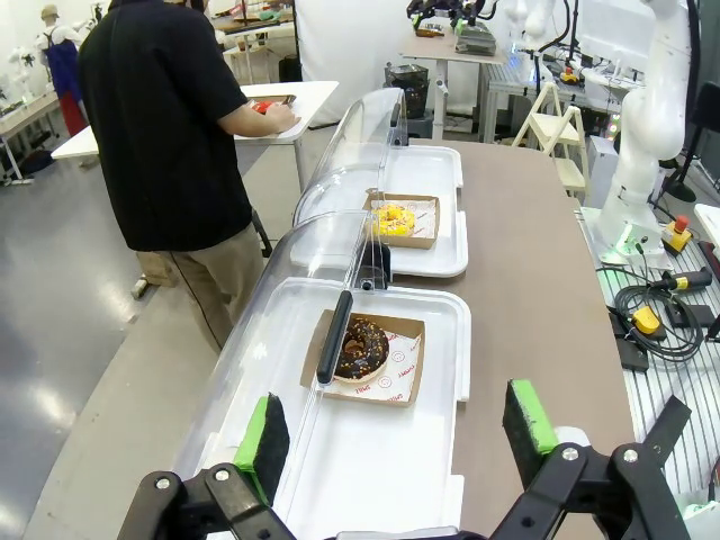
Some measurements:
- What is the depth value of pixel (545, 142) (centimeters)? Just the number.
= 159.3
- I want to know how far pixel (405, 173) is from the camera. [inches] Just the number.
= 35.3
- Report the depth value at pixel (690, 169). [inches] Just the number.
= 109.6
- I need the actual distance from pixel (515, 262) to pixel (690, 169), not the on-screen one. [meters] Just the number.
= 3.617
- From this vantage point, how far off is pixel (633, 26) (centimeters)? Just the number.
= 152.1
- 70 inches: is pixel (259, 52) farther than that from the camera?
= Yep
